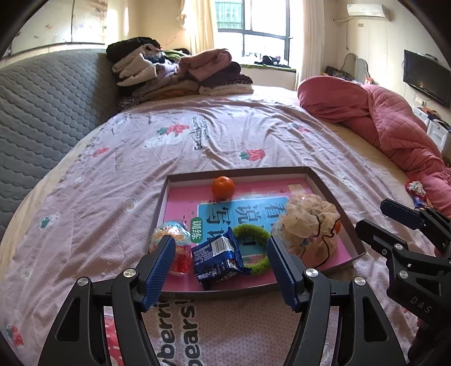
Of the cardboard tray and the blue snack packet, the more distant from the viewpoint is the cardboard tray.
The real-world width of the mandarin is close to four centimetres.
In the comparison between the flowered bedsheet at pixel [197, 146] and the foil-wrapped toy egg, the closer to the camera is the foil-wrapped toy egg.
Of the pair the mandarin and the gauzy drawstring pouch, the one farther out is the mandarin.
